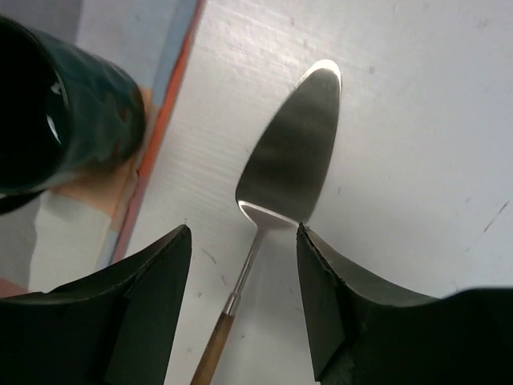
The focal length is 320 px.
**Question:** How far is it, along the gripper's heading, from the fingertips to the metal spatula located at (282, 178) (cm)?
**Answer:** 7.6 centimetres

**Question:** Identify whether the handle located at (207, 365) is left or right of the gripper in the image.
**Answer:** Left

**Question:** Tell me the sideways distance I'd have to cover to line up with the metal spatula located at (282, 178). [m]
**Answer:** 0.025 metres to the right

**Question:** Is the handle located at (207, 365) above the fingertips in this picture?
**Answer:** No

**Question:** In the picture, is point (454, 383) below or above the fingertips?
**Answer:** Below

